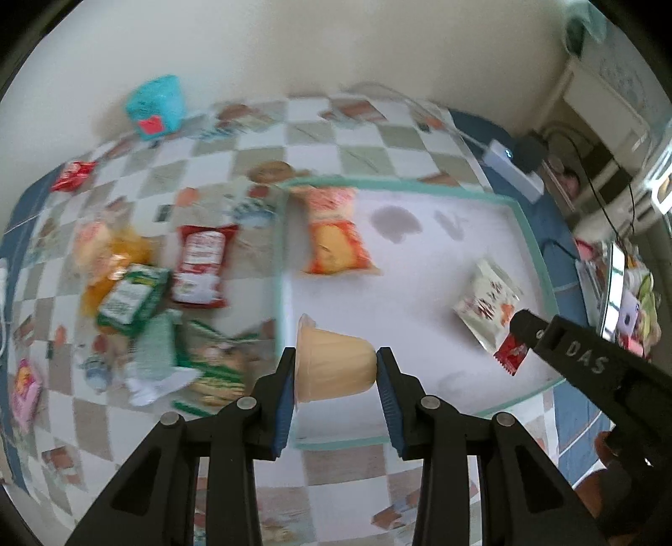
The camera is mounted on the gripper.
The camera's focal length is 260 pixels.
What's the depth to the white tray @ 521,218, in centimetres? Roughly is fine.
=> 26cm
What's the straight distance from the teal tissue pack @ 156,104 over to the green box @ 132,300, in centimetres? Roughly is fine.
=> 30cm
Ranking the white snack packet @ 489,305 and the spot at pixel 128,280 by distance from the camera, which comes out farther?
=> The white snack packet @ 489,305
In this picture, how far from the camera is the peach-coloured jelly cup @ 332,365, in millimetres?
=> 103mm
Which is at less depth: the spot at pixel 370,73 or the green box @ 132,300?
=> The green box @ 132,300
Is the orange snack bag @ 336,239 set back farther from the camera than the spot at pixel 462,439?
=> Yes
